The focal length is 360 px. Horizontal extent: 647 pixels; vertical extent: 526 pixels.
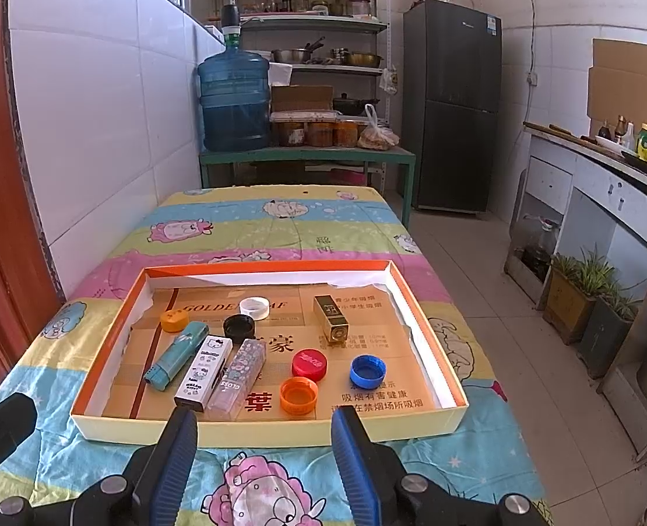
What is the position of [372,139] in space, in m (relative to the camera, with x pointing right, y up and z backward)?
(0.199, 0.479, -1.322)

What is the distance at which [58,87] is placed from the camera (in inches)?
13.78

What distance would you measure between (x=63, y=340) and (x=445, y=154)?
2339mm

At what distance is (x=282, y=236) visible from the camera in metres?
0.562

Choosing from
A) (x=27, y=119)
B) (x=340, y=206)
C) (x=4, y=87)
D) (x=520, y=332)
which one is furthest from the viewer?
(x=520, y=332)

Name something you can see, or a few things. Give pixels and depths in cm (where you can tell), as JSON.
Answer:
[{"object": "white Hello Kitty box", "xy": [204, 368], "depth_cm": 27.5}, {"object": "gold box", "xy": [332, 318], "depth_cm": 33.3}, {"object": "counter", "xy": [621, 195]}, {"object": "water jug", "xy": [234, 99]}, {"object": "clear patterned box", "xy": [239, 371]}, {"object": "shallow orange-rimmed cardboard tray", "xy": [422, 323], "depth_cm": 33.0}]

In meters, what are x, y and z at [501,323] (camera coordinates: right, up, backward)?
(0.719, -0.209, -1.290)

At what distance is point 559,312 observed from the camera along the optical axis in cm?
120.9

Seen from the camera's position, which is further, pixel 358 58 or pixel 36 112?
pixel 358 58

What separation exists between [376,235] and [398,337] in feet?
0.867

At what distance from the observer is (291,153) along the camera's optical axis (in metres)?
1.272

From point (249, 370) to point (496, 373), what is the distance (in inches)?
40.72

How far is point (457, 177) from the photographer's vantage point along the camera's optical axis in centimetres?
228.7

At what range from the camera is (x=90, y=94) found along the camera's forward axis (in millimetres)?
441

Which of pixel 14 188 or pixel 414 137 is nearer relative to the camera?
pixel 14 188

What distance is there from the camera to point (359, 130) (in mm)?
1352

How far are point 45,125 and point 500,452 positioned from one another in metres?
0.605

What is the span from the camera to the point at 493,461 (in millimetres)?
223
